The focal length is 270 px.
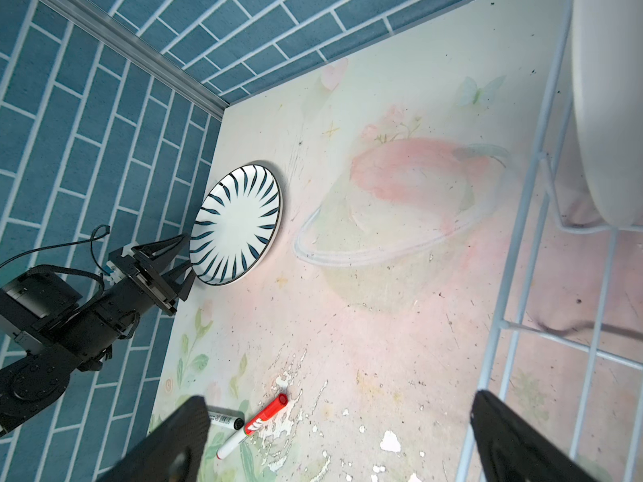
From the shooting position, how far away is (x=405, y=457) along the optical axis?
247 millimetres

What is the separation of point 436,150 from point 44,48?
2.050 feet

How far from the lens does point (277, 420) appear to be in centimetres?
35.0

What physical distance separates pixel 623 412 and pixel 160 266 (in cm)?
50.3

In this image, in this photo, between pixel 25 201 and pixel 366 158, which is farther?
pixel 25 201

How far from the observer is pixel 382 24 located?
0.403 meters

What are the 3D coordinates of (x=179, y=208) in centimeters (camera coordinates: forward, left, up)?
(62.9, 31.6, 6.6)

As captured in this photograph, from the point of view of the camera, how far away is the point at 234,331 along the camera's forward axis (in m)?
0.445

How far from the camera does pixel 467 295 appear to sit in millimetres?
247

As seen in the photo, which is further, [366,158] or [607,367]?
[366,158]

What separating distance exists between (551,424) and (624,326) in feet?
0.280

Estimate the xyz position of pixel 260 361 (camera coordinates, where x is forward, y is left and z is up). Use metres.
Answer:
(0.394, 0.088, -0.165)

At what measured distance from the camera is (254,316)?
1.393ft

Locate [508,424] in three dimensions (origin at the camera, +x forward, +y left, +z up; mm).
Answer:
(71, -52, -48)

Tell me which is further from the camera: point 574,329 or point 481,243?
point 481,243

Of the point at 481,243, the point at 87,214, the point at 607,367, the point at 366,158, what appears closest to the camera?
the point at 607,367

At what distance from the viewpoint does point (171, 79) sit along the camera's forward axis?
1.954 feet

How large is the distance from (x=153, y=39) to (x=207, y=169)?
23.7 cm

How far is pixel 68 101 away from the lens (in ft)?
1.619

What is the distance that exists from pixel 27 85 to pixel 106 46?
0.468 ft

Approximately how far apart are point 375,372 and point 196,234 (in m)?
0.405

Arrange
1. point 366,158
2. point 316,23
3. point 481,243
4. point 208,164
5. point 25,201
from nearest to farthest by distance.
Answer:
point 481,243
point 366,158
point 316,23
point 25,201
point 208,164

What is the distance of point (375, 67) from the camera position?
15.20 inches
